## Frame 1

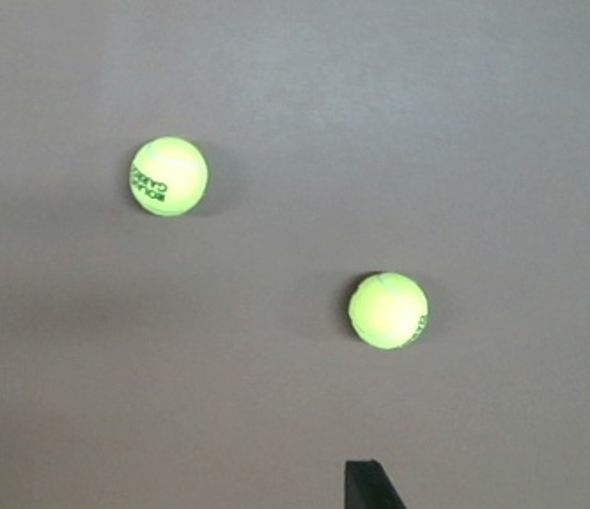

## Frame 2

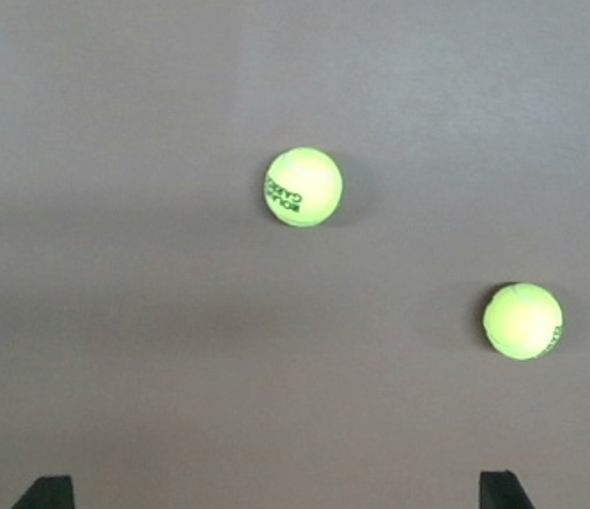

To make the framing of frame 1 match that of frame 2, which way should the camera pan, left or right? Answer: left
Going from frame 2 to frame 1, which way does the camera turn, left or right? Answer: right
